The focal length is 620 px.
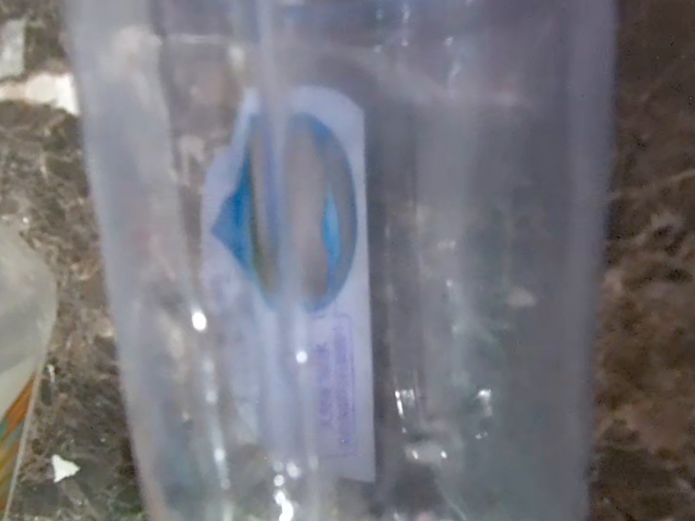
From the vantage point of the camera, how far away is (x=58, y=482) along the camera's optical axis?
145 mm

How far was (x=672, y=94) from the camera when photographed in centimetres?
8.8

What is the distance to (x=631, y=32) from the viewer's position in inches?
3.53

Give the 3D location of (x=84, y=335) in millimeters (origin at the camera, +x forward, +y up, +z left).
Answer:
(136, -16, 57)

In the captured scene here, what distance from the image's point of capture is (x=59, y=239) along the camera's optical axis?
0.135 meters

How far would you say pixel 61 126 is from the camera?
0.131 metres

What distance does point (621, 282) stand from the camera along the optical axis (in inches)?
3.65

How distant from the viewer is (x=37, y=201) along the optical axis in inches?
5.36

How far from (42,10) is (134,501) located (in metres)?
0.096

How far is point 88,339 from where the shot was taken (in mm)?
135

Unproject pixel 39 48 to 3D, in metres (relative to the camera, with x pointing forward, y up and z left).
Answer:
(0.130, 0.037, 0.060)

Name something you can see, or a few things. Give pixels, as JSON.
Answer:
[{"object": "bluish bottle", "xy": [343, 260]}]
